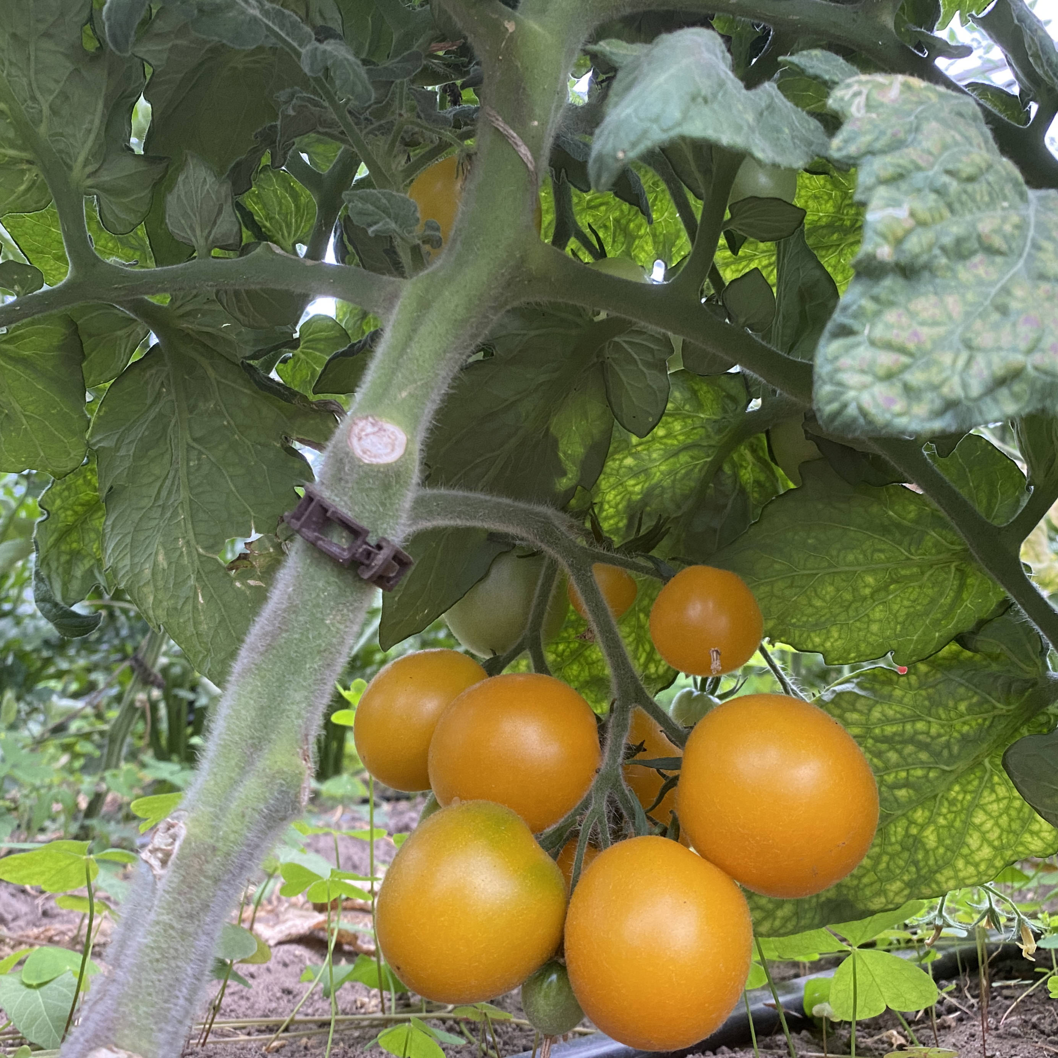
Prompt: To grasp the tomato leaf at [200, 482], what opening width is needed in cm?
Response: Approximately 5.3 centimeters.

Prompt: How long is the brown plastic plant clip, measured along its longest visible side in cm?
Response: around 2.3 centimeters

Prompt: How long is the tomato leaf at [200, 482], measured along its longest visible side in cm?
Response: It measures roughly 8.7 centimeters.

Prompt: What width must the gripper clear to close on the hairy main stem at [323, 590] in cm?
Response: Somewhere near 1.6 centimeters.

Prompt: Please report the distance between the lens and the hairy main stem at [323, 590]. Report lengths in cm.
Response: 26.3 centimeters or so.

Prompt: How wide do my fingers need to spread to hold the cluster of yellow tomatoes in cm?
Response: 9.8 centimeters wide.

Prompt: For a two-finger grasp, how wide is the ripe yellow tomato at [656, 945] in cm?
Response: Best guess: 3.6 centimeters.

